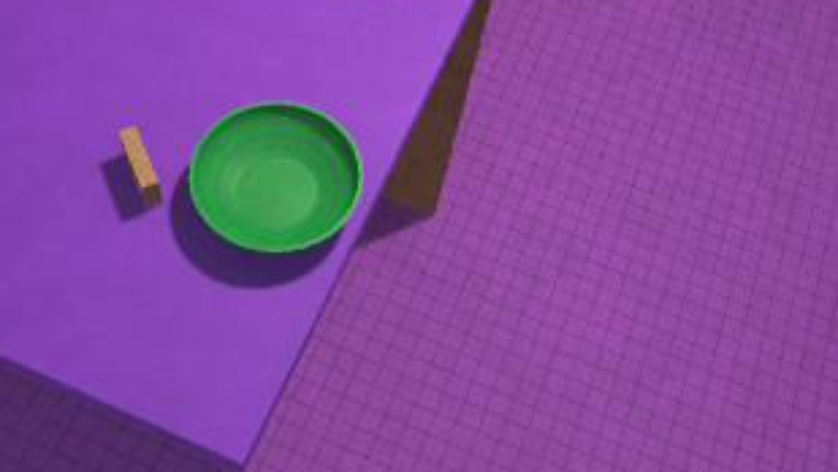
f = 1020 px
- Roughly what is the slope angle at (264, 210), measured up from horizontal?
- 2 deg.
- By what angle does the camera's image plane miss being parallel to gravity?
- 63 deg.
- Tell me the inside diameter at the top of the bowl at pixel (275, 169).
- 18.5cm.
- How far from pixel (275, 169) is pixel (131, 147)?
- 16.5cm.
